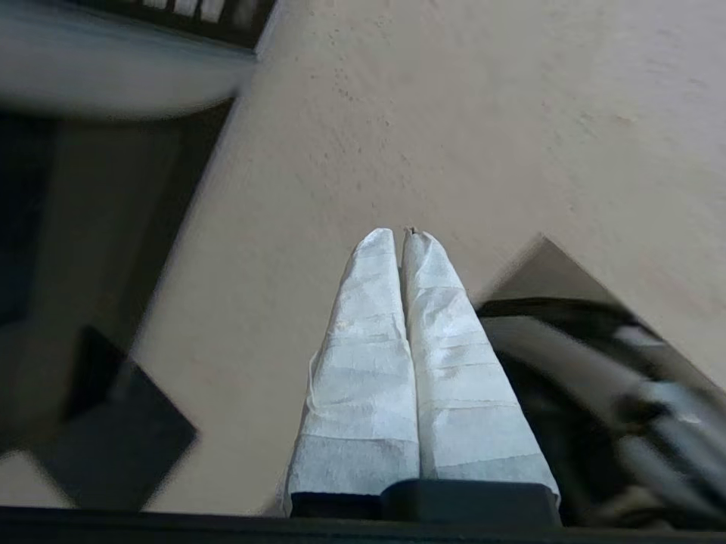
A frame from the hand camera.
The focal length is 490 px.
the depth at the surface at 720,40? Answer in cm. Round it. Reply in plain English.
Approximately 27cm.
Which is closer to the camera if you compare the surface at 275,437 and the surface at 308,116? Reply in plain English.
I'd say the surface at 308,116.
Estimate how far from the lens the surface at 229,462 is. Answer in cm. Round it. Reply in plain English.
About 47cm from the camera.
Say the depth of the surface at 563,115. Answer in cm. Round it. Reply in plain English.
The surface at 563,115 sits about 30cm away.
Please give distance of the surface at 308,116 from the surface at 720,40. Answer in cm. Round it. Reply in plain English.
approx 25cm
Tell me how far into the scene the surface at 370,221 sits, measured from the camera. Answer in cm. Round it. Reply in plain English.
Close to 35cm.
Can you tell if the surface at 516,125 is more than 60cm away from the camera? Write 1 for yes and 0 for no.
0
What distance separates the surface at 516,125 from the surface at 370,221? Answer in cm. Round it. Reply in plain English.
roughly 12cm
